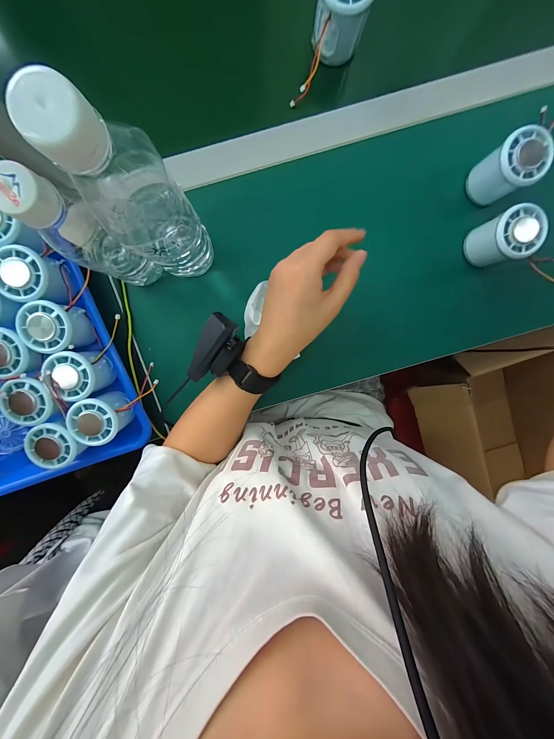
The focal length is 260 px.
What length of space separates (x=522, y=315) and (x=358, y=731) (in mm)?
565

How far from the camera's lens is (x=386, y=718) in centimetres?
12.0

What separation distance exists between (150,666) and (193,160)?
439 mm

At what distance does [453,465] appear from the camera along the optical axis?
0.52 metres

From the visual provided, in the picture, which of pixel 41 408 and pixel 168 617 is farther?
pixel 41 408

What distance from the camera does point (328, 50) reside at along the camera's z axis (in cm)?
29.5

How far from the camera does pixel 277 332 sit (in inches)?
9.67

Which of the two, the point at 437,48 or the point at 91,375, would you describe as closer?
the point at 91,375

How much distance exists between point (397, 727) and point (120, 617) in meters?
0.17

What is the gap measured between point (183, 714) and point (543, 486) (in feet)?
1.02

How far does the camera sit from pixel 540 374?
565mm

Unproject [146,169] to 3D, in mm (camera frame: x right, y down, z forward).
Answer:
(-110, -168, 216)

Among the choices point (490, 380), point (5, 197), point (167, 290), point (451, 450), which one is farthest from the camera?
point (490, 380)

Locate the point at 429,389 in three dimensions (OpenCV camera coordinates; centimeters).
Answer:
(30.0, 4.0, 50.7)

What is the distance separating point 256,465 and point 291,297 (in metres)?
0.17

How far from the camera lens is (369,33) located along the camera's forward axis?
129.9 centimetres

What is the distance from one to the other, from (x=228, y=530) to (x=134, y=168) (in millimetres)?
304

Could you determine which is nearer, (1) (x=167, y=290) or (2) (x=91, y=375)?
(2) (x=91, y=375)

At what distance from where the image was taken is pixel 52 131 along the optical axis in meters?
0.11

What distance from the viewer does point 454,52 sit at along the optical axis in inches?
48.18

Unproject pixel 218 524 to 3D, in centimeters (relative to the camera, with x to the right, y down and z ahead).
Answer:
(-4.9, 13.0, 21.5)

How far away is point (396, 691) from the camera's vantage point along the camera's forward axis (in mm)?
124

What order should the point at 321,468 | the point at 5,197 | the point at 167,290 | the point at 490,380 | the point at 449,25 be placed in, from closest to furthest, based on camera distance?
the point at 5,197 → the point at 321,468 → the point at 167,290 → the point at 490,380 → the point at 449,25
